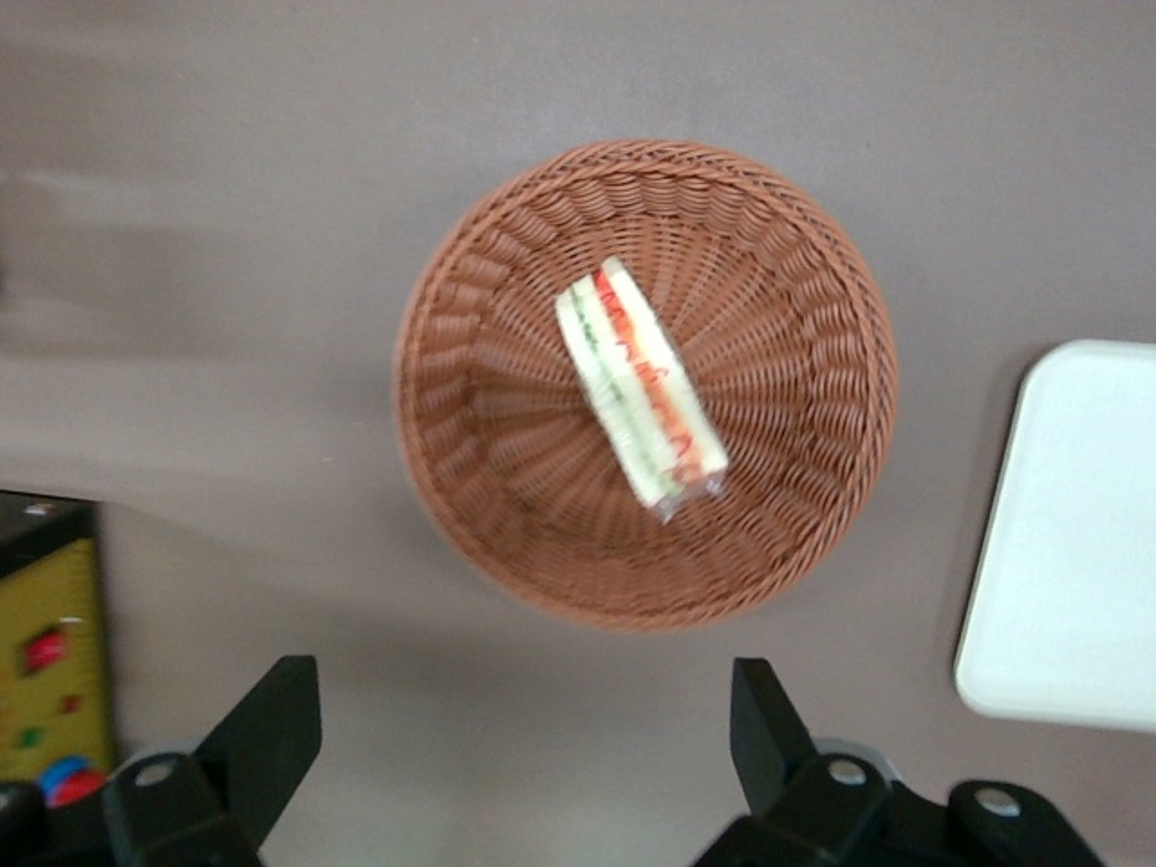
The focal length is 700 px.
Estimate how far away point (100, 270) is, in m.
0.462
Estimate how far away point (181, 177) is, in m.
0.445
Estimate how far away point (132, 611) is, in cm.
52.8
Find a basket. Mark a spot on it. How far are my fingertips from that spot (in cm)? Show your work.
Where the fingertips would meet: pixel (530, 667), depth ≈ 16.3 cm
Basket: pixel (761, 289), depth ≈ 43.2 cm
Forward = object depth − fingertip depth = 43.2 − 16.3 = 26.9 cm
Right of the fingertips ≈ 12.2 cm
Down from the fingertips ≈ -14.7 cm
Distance = √(forward² + right² + down²) = √(26.9² + 12.2² + (-14.7)²) = 33.0 cm
